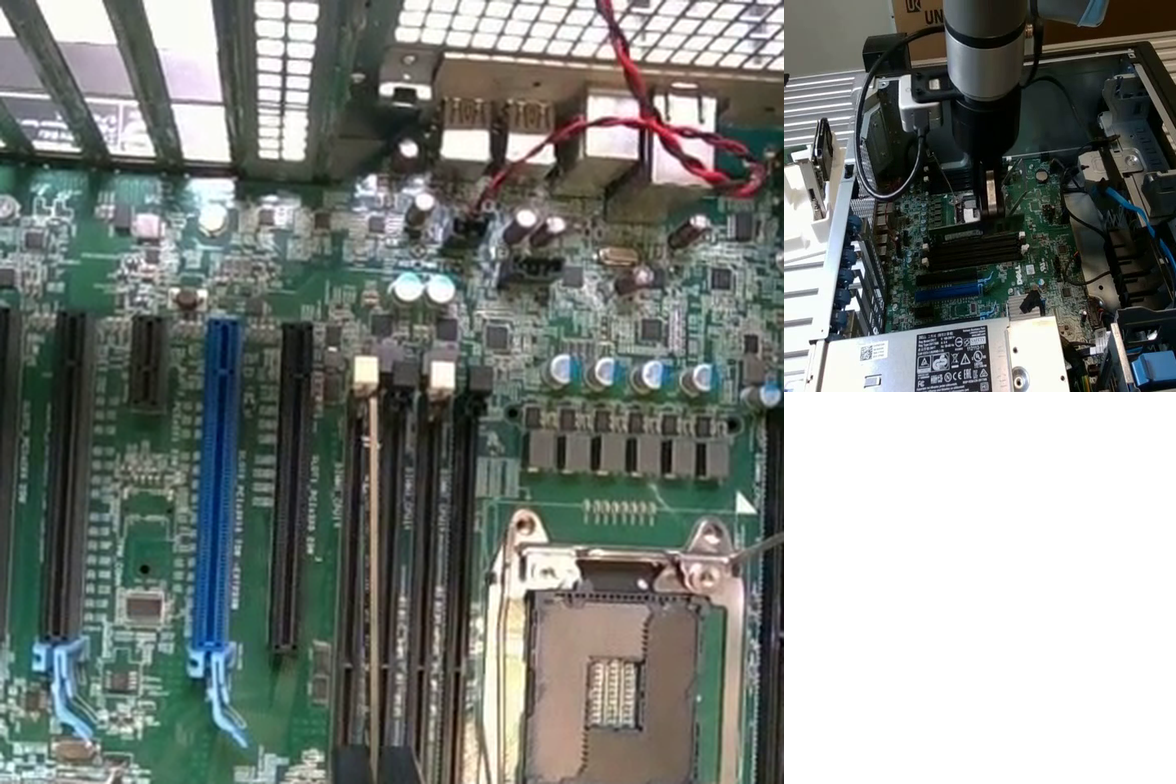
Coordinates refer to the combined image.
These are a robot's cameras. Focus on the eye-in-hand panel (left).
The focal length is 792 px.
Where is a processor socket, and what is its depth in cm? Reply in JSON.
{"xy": [616, 688], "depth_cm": 22.8}
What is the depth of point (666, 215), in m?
0.227
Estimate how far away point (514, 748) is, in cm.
22.5
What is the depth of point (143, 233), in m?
0.223
